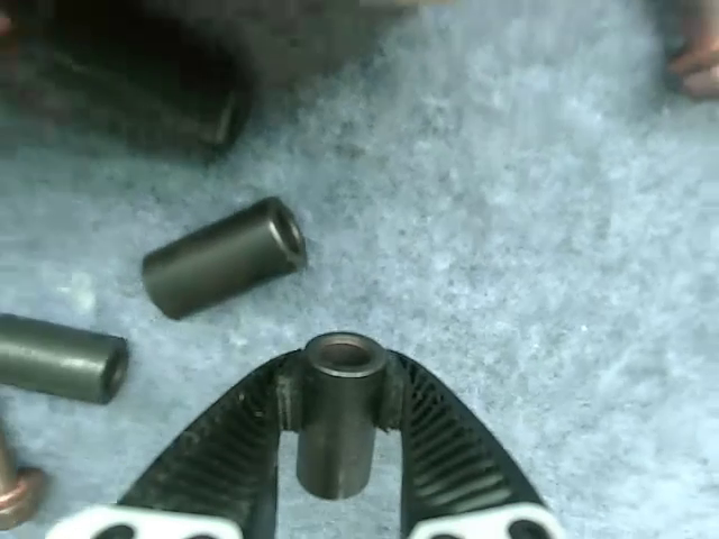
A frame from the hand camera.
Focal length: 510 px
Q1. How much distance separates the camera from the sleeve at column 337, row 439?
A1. roughly 113 millimetres

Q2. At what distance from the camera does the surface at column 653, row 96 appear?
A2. roughly 109 millimetres

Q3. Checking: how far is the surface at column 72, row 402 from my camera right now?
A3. roughly 144 millimetres

